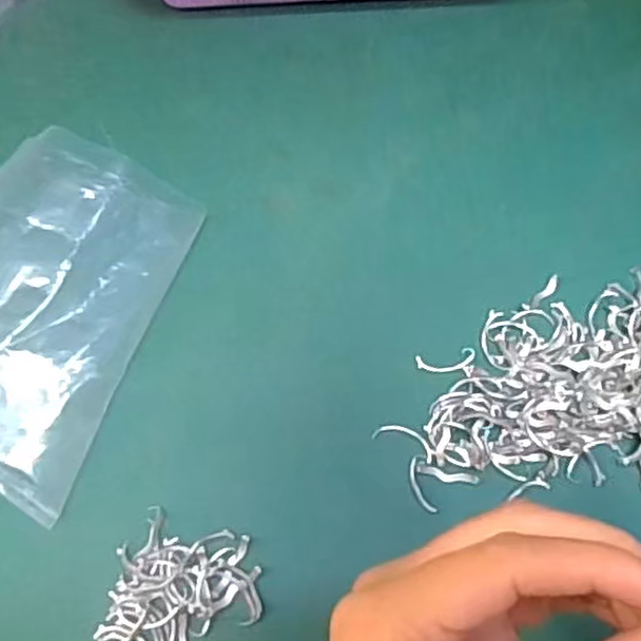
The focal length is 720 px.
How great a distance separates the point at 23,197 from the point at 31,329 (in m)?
0.075

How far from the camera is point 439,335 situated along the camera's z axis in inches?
16.50

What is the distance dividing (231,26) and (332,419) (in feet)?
0.956

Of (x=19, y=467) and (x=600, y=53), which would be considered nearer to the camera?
(x=19, y=467)

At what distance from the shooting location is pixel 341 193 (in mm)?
454

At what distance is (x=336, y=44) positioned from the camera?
1.636 feet

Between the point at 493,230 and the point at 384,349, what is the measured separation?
0.103 metres

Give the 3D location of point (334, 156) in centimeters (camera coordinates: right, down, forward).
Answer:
(0.9, -10.8, 46.5)

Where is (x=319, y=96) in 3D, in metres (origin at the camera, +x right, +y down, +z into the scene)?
(-0.001, -0.154, 0.482)

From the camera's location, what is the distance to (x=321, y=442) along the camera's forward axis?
40.3 centimetres

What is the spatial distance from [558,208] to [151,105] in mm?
278

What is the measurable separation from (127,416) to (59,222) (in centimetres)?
11.3

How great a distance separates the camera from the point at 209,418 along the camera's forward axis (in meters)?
0.408

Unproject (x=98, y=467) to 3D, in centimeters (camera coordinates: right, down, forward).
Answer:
(-11.9, 7.8, 39.3)

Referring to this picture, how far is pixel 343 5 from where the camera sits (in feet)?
1.685

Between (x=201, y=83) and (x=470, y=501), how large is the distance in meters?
0.320

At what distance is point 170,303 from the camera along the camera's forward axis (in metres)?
0.423

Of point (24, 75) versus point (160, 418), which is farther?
point (24, 75)

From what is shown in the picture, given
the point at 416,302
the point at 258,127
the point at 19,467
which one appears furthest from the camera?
the point at 258,127

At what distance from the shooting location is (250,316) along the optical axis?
427mm

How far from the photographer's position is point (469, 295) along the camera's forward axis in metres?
0.428

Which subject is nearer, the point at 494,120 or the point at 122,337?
the point at 122,337

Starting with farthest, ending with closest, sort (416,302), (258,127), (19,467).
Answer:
(258,127), (416,302), (19,467)
